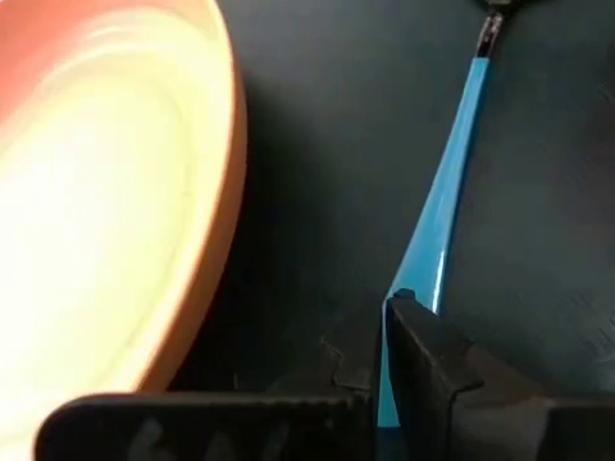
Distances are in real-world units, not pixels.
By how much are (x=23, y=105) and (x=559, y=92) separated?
268mm

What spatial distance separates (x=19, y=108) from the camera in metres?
0.246

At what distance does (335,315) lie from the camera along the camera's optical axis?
130mm

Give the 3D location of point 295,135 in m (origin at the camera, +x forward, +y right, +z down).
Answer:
(0.164, -0.004, -0.037)

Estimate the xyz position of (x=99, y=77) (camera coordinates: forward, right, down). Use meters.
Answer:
(0.223, -0.107, -0.079)

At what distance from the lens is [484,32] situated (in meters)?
0.143

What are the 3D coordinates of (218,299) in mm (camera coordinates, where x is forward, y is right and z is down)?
(151, -31, 25)

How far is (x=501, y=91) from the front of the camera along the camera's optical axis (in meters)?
0.133

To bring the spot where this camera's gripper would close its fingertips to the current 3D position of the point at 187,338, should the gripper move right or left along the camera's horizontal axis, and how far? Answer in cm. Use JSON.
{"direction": "left", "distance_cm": 5.2}

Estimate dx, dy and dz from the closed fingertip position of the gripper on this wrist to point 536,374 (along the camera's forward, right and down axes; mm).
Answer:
(-8, 38, 17)

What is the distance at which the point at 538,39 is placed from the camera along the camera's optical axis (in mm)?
134

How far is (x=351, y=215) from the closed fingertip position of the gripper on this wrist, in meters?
0.041

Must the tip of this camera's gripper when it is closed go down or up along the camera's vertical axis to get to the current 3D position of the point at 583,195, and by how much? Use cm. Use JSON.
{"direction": "up", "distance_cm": 3.0}

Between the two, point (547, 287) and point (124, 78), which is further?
point (124, 78)

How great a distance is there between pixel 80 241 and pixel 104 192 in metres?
0.023

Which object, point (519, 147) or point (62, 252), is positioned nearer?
point (519, 147)

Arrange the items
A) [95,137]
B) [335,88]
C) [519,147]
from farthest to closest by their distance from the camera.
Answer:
1. [95,137]
2. [335,88]
3. [519,147]

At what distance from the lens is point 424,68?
15.0 centimetres

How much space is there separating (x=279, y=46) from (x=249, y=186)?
69 mm

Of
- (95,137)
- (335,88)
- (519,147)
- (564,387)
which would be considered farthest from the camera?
(95,137)

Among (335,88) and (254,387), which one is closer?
(254,387)

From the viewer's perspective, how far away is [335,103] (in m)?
0.162

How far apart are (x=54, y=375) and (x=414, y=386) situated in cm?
14.8

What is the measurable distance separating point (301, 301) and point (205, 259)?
0.038 meters

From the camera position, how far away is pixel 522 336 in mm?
105

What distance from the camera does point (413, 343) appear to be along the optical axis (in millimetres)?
74

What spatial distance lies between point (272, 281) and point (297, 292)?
0.011 meters
